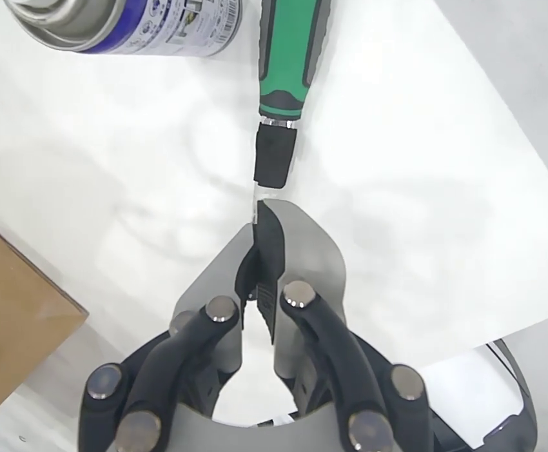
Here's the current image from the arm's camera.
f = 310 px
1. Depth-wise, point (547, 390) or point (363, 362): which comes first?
point (363, 362)
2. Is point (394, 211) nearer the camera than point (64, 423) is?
Yes
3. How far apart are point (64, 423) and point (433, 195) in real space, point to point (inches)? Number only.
22.1
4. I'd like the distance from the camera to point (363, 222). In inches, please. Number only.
7.5
